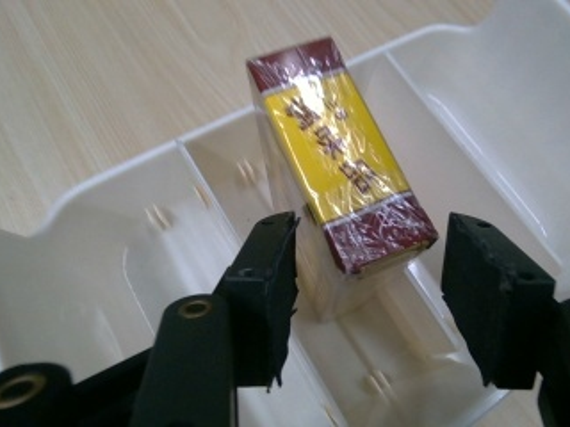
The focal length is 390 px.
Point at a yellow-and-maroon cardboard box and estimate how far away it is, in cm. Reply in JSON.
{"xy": [371, 217], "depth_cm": 8.8}
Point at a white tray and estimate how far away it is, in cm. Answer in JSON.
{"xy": [542, 141], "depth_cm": 20.3}
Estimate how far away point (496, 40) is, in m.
0.196
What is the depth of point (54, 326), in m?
0.130
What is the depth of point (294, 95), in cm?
9.3
